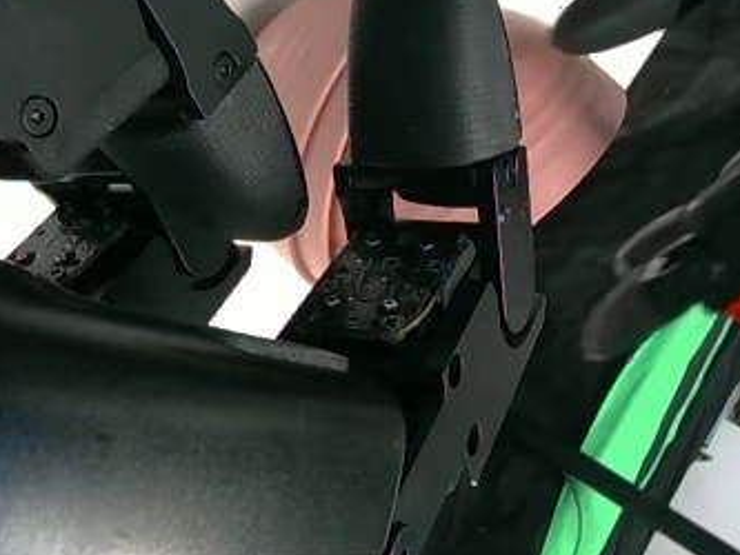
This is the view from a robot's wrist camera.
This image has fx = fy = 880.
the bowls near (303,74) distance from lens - 29.3 cm
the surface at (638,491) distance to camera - 91.5 cm
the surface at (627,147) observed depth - 94.8 cm
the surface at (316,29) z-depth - 29.7 cm
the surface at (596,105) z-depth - 28.8 cm
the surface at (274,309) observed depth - 41.7 cm
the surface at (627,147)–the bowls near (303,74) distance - 72.7 cm
